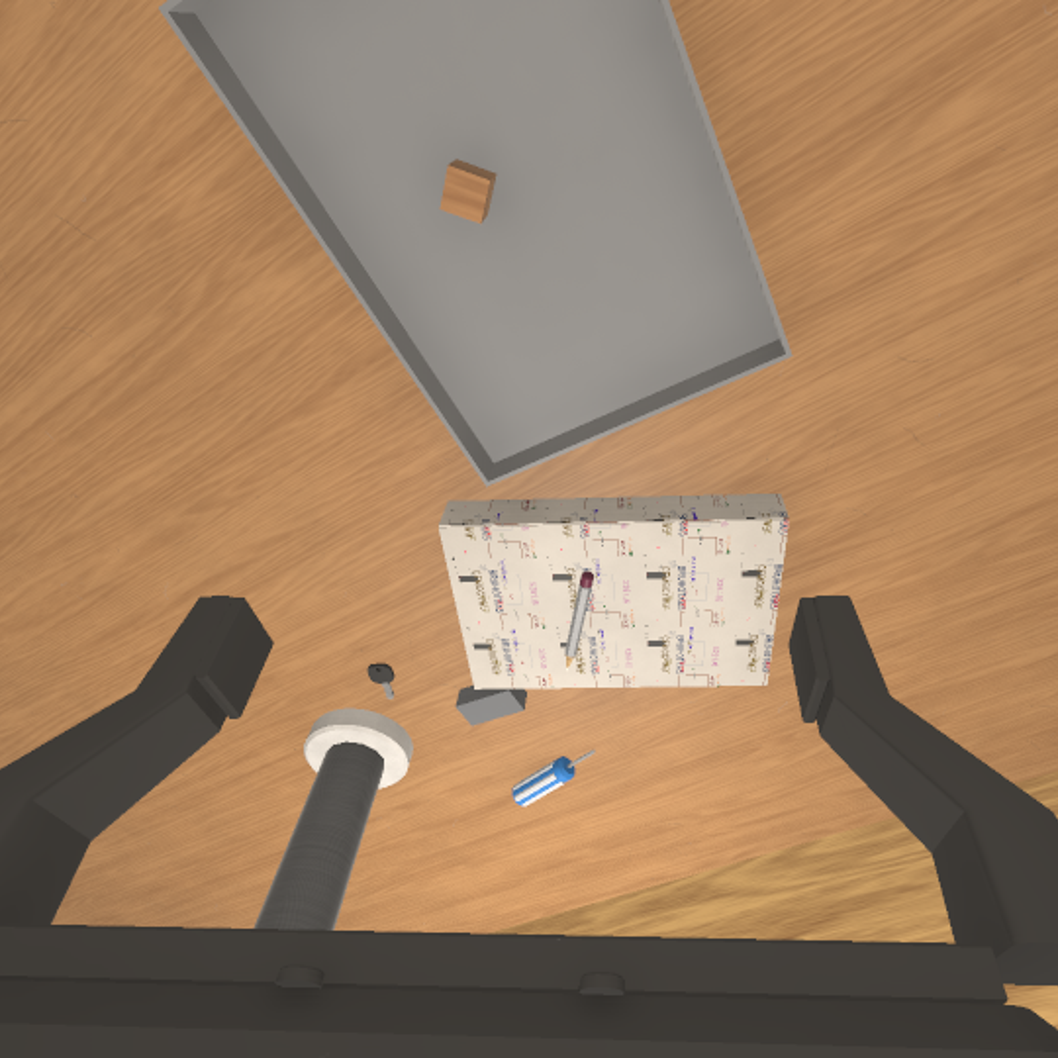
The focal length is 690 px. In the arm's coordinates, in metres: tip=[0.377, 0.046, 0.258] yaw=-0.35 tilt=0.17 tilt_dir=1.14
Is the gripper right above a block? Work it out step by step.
Block: at (467, 191)
Where the gripper would land: (591, 239)
Error right in the picture ≈ -0.058 m
Error up in the picture ≈ 0.028 m
Picture right, in the arm's axes = (cos(yaw), sin(yaw)) = (cos(-0.35), sin(-0.35)) = (0.939, -0.343)
Picture up, in the arm's axes = (-sin(yaw), cos(yaw)) = (0.343, 0.939)
Move = error right × picture right + error up × picture up = -0.058 × (0.939, -0.343) + 0.028 × (0.343, 0.939) = (-0.045, 0.046) m
Target = tip + move = (0.377, 0.046) + (-0.045, 0.046) = (0.332, 0.092) m
Length of the move = √((-0.045)² + 0.046²) = 0.064 m
Lined up (within 0.02 m)? 0.064 ≥ 0.02, so no
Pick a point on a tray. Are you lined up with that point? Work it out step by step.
Tray: at (569, 234)
Where the gripper would land: (591, 239)
Error right in the picture ≈ -0.012 m
Error up in the picture ≈ 0.003 m
Picture right, in the arm's axes = (cos(yaw), sin(yaw)) = (cos(-0.35), sin(-0.35)) = (0.939, -0.343)
Picture up, in the arm's axes = (-sin(yaw), cos(yaw)) = (0.343, 0.939)
Move = error right × picture right + error up × picture up = -0.012 × (0.939, -0.343) + 0.003 × (0.343, 0.939) = (-0.010, 0.007) m
Target = tip + move = (0.377, 0.046) + (-0.010, 0.007) = (0.367, 0.053) m
Length of the move = √((-0.010)² + 0.007²) = 0.012 m
Lined up (within 0.02 m)? 0.012 < 0.02, so yes
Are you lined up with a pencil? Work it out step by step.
Pencil: at (578, 616)
Where the gripper would land: (591, 239)
Error right in the picture ≈ -0.018 m
Error up in the picture ≈ -0.237 m
Picture right, in the arm's axes = (cos(yaw), sin(yaw)) = (cos(-0.35), sin(-0.35)) = (0.939, -0.343)
Picture up, in the arm's axes = (-sin(yaw), cos(yaw)) = (0.343, 0.939)
Move = error right × picture right + error up × picture up = -0.018 × (0.939, -0.343) + (-0.237) × (0.343, 0.939) = (-0.098, -0.216) m
Target = tip + move = (0.377, 0.046) + (-0.098, -0.216) = (0.279, -0.170) m
Length of the move = √((-0.098)² + (-0.216)²) = 0.237 m
Lined up (within 0.02 m)? 0.237 ≥ 0.02, so no
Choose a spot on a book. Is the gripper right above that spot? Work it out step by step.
Book: at (645, 594)
Where the gripper would land: (591, 239)
Error right in the picture ≈ 0.028 m
Error up in the picture ≈ -0.225 m
Picture right, in the arm's axes = (cos(yaw), sin(yaw)) = (cos(-0.35), sin(-0.35)) = (0.939, -0.343)
Picture up, in the arm's axes = (-sin(yaw), cos(yaw)) = (0.343, 0.939)
Move = error right × picture right + error up × picture up = 0.028 × (0.939, -0.343) + (-0.225) × (0.343, 0.939) = (-0.051, -0.221) m
Target = tip + move = (0.377, 0.046) + (-0.051, -0.221) = (0.326, -0.175) m
Length of the move = √((-0.051)² + (-0.221)²) = 0.227 m
Lined up (within 0.02 m)? 0.227 ≥ 0.02, so no
